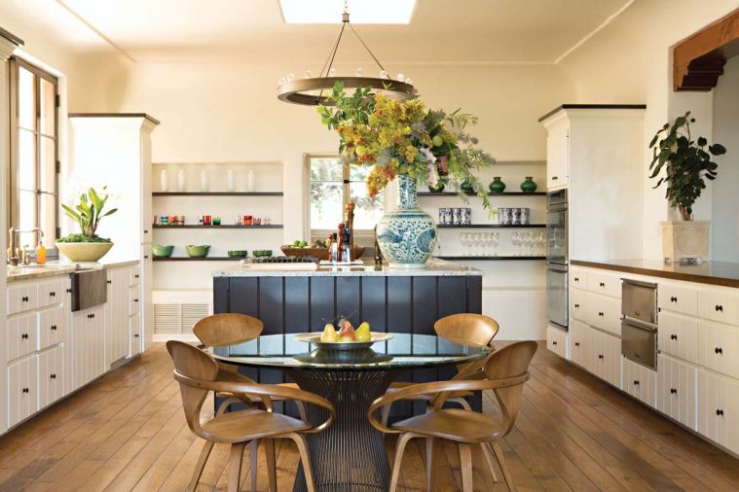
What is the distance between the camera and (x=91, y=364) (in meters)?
5.45

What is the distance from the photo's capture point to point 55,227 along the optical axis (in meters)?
7.12

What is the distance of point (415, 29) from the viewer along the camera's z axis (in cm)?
679

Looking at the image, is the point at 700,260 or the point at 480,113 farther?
the point at 480,113

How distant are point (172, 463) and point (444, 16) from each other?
14.2ft

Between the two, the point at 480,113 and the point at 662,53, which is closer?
the point at 662,53

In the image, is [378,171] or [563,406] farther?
[563,406]

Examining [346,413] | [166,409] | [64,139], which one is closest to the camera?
[346,413]

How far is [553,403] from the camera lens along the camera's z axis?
506cm

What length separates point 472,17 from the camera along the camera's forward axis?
6402 millimetres

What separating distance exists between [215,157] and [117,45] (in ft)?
4.93

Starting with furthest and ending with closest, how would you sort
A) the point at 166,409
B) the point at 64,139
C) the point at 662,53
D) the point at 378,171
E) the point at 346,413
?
the point at 64,139, the point at 662,53, the point at 166,409, the point at 378,171, the point at 346,413

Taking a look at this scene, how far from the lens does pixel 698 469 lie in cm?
362

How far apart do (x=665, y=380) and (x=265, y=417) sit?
264 cm

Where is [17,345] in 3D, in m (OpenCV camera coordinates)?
(-1.96, 0.55, 4.17)

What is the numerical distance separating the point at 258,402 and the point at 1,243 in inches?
67.6

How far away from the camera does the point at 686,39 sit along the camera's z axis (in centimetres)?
557

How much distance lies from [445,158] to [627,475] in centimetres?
187

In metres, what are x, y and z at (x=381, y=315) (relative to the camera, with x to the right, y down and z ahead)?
(0.07, 0.39, 4.25)

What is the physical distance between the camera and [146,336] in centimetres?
701

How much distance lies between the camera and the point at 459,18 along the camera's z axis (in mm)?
6465

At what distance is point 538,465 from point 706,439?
3.34ft

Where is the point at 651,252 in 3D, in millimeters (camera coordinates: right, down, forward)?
(2352, 53, 6262)
